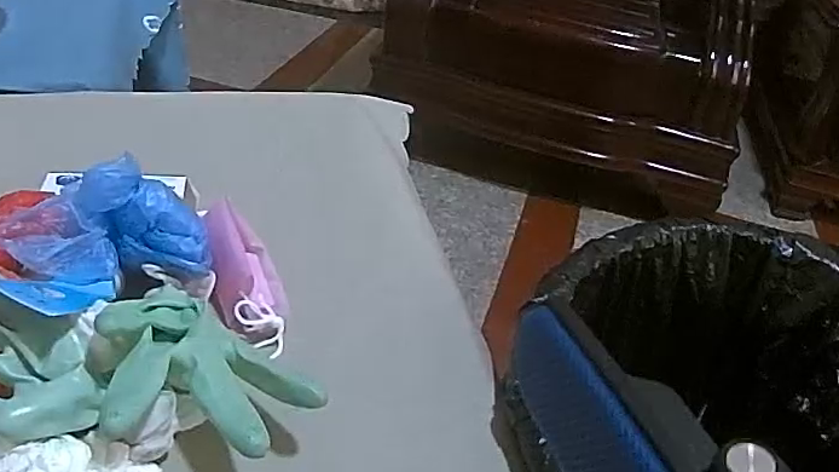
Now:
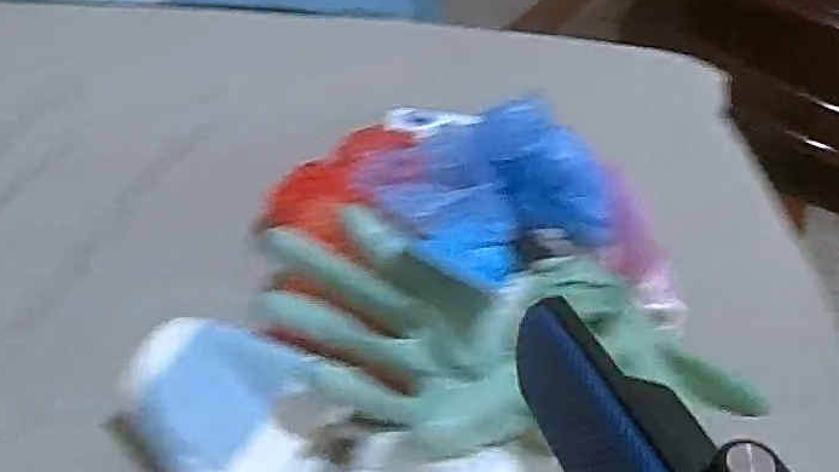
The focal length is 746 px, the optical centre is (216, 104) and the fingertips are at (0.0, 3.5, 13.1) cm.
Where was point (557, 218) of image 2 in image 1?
[151, 255]
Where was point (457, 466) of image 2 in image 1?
[32, 448]
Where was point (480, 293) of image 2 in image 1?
[54, 318]
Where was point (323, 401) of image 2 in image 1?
out of view
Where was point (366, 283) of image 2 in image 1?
out of view
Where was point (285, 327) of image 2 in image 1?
out of view
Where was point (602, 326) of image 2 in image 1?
[177, 339]
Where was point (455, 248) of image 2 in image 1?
[67, 285]
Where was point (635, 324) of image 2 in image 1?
[200, 337]
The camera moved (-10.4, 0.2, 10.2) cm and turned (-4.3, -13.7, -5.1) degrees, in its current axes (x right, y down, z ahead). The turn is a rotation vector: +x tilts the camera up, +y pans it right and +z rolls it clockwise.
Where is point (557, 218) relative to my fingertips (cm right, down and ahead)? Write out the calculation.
In image 1: (151, 255)
Lens distortion: too large to triangulate
Depth ≈ 33.0 cm
Right of the camera ≈ 16.5 cm
Down from the camera ≈ 5.5 cm
Offset = (right, down, depth) − fingertips = (16.5, 5.5, 33.0) − (0.0, 3.5, 13.1) = (16.5, 2.0, 19.9) cm
Is that point where the fingertips would close? no
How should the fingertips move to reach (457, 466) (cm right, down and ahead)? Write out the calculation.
In image 1: (32, 448)
Lens distortion: too large to triangulate
Depth ≈ 23.0 cm
Right of the camera ≈ 8.5 cm
Down from the camera ≈ 12.7 cm
Offset = (right, down, depth) − fingertips = (8.5, 12.7, 23.0) − (0.0, 3.5, 13.1) = (8.5, 9.2, 9.9) cm
Is that point where the fingertips would close? no
